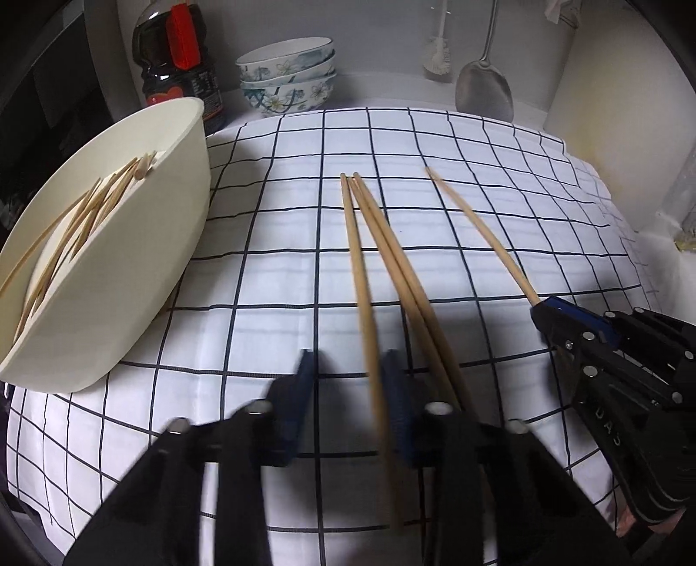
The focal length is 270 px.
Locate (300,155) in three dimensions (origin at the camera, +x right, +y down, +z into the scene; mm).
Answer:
(-44, -127, 224)

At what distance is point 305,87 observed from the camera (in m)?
0.224

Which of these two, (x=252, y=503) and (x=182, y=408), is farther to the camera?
(x=182, y=408)

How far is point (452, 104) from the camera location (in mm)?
327

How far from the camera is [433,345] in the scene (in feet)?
0.431

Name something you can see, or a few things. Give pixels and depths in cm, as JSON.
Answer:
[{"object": "cloth", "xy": [283, 270], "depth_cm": 15.7}, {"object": "tub", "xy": [144, 244], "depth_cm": 9.7}]

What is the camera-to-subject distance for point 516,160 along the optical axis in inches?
9.34

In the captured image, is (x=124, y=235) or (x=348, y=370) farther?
(x=348, y=370)

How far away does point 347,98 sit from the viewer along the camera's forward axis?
0.322m

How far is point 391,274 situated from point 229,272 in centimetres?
9.9

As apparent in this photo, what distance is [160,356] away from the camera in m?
0.124

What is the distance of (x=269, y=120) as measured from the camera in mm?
241

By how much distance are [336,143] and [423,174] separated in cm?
8.9

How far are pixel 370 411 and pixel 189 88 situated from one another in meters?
0.363

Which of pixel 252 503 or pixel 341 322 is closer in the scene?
pixel 252 503

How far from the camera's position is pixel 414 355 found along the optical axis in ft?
0.428

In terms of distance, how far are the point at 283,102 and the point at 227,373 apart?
0.274 metres

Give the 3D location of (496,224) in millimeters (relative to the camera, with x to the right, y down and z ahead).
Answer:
(117, -52, 183)
